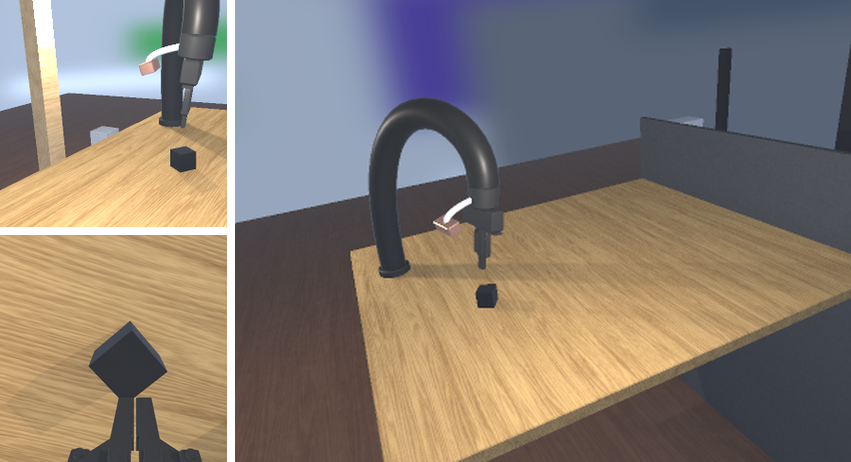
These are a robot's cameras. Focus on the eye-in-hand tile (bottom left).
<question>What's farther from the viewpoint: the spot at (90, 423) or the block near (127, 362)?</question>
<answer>spot at (90, 423)</answer>
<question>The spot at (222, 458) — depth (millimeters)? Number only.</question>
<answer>258</answer>
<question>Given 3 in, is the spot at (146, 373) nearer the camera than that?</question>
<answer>No.</answer>
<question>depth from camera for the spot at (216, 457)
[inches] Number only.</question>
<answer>10</answer>
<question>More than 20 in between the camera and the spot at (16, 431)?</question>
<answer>No.</answer>
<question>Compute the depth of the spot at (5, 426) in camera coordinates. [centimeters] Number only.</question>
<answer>25</answer>
